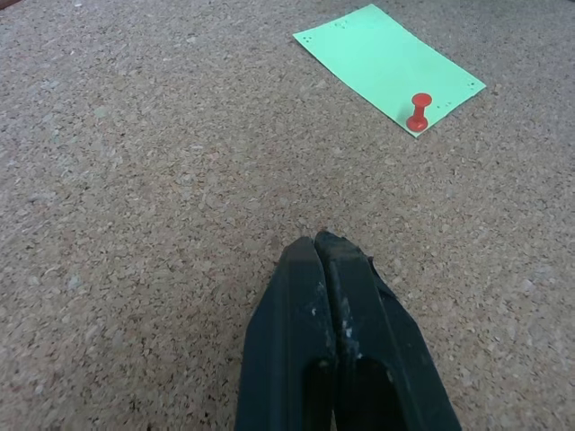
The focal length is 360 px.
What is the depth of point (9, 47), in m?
0.144
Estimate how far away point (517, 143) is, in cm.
13.7
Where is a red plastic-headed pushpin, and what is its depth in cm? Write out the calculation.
Location: (418, 111)
Opposite edges: (416, 132), (421, 92)
Span in pixels = sqrt((421 - 416)^2 + (132 - 92)^2) = 40 px
Real span ≈ 1.5 cm
Depth = focal length * real span / span in pixels = 360 * 1.5 / 40 = 13.5 cm
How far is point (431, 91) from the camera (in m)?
0.149
